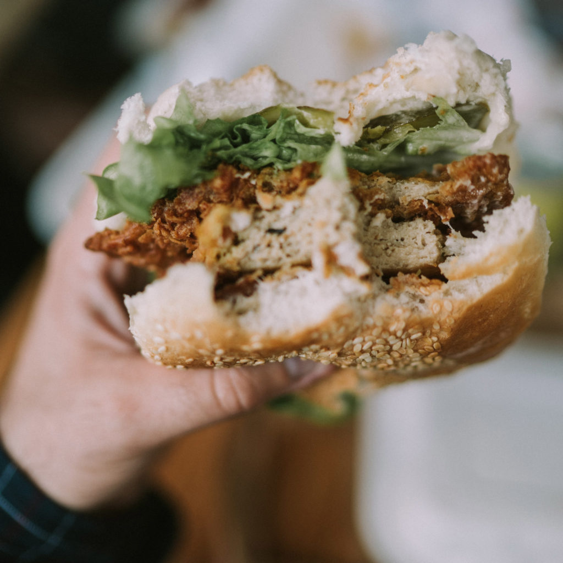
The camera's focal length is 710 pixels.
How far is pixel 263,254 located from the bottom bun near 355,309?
0.025m.

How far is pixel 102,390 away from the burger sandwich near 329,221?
0.091m.

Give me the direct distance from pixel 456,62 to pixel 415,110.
0.017m.

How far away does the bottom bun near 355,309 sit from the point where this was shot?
0.162m.

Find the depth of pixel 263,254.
0.168m.

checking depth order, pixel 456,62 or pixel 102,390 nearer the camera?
Pixel 456,62.

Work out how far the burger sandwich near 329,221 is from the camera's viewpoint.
0.160m.

